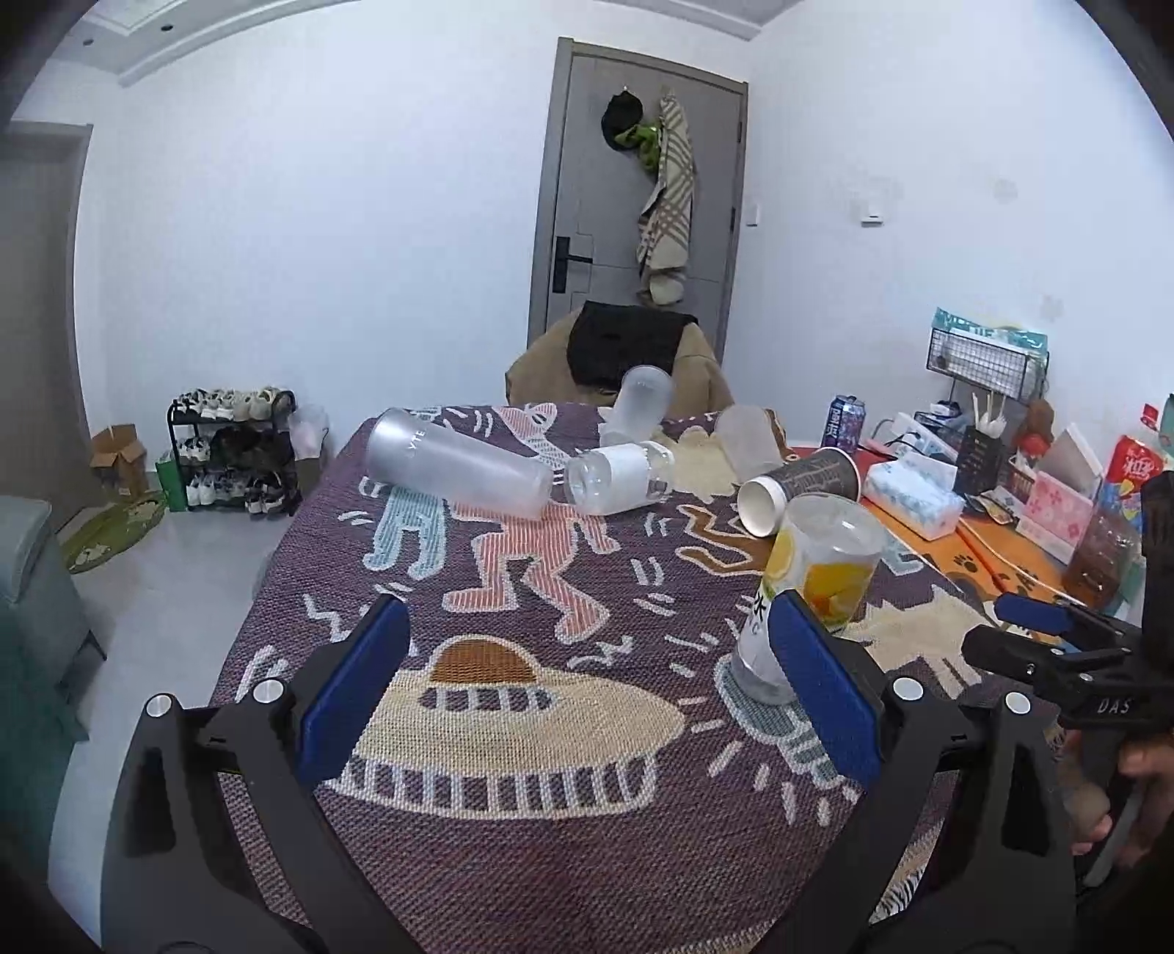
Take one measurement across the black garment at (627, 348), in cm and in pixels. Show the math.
Real span ≈ 28.9 cm
Endpoints: (568, 340), (675, 355)
Apparent span = √((675 − 568)² + (355 − 340)²) = 108 px
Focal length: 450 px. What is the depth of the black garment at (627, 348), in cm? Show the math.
Depth = focal length × real span ÷ apparent span = 450 × 28.9 ÷ 108 = 120.4 cm
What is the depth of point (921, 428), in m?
0.76
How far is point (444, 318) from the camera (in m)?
1.71
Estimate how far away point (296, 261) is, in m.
1.44
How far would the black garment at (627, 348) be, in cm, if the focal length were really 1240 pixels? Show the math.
Depth = focal length × real span ÷ apparent span = 1240 × 28.9 ÷ 108 = 331.8 cm
